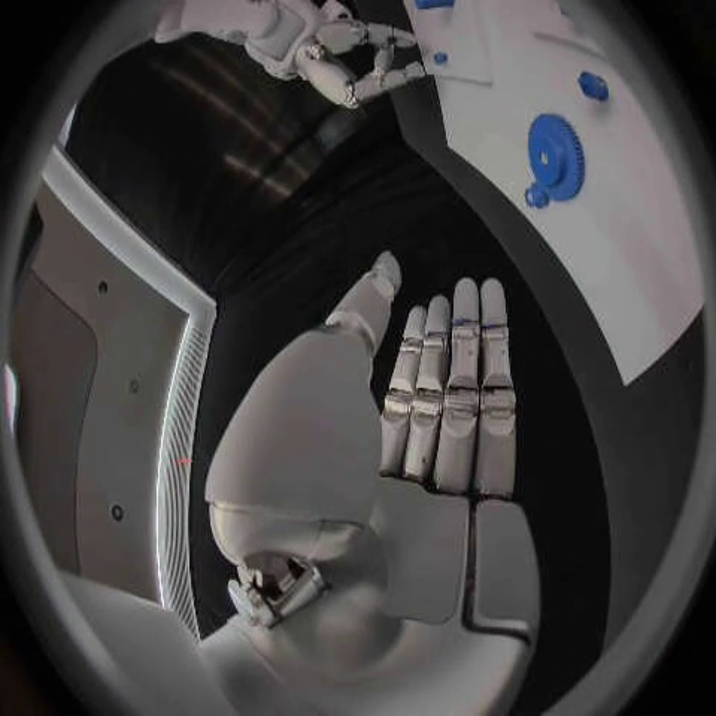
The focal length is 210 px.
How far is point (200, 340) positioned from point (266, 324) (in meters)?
0.86

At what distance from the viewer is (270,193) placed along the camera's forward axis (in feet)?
3.56

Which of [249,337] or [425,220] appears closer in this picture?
[425,220]

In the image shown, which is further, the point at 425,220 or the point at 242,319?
the point at 242,319

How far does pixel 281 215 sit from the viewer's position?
123.8cm

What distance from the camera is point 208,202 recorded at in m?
0.96

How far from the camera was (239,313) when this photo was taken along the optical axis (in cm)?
138.8

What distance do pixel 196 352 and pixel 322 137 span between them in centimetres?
161.8

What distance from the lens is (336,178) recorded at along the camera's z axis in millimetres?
1123

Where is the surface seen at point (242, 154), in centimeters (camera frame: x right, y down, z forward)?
(-69.0, -94.7, 81.8)

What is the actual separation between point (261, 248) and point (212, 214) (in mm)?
447

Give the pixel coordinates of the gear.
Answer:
[554,151]

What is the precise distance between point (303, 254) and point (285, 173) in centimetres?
44.9

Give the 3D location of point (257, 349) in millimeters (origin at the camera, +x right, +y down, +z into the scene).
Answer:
(-640, -39, 1142)

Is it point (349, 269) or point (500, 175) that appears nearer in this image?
point (500, 175)

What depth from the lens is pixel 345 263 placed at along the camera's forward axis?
99.1 cm

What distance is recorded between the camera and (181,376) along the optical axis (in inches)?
48.04

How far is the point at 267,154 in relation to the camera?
34.65 inches
